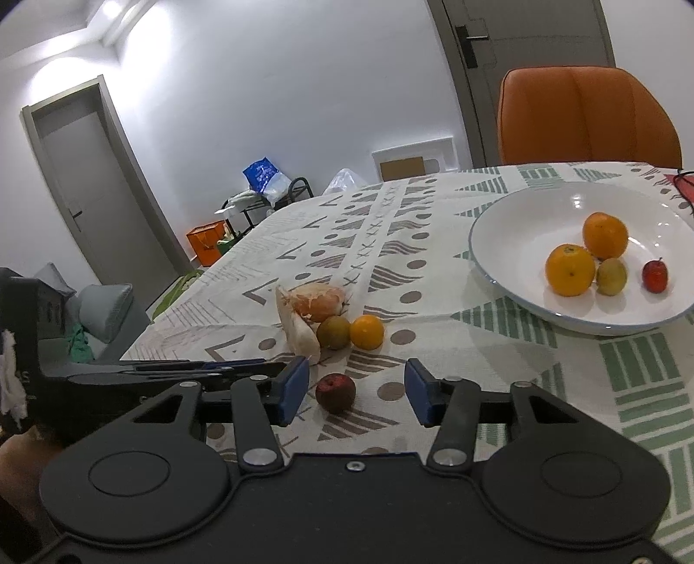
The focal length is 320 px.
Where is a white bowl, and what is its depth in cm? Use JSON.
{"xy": [516, 231], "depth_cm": 26.7}
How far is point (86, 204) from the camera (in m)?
1.778
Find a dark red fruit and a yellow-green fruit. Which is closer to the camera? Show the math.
Dark red fruit: at (336, 390), depth ≈ 19.2 cm
Yellow-green fruit: at (333, 332), depth ≈ 23.8 cm
Compare the depths: 19.2 < 23.8
Closer: dark red fruit
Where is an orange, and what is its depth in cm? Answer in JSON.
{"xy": [569, 267], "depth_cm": 19.0}
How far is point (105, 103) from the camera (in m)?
1.690
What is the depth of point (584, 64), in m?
0.982
